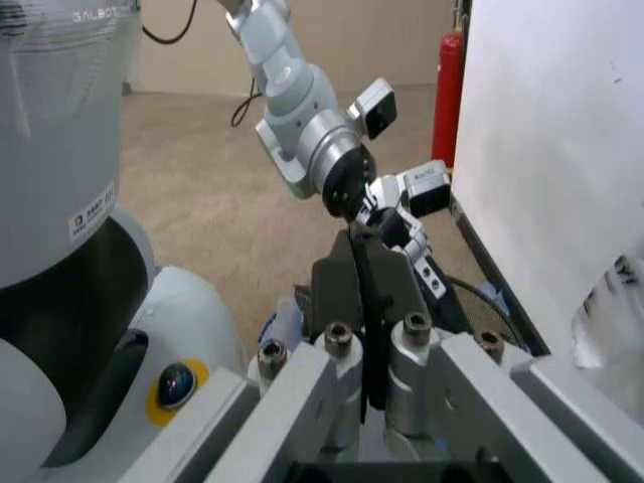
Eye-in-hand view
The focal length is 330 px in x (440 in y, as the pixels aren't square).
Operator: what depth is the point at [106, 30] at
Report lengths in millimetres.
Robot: It's 264 millimetres away.
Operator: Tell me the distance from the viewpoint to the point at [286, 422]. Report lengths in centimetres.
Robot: Roughly 6.3 centimetres.
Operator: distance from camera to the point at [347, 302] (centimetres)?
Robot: The camera is 10.2 centimetres from the point at [347, 302].
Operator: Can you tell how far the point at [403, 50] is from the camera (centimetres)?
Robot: 217.8 centimetres from the camera.
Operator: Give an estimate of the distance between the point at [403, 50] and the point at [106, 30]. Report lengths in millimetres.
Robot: I'd say 2214 millimetres.
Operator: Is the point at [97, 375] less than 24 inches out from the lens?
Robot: Yes.
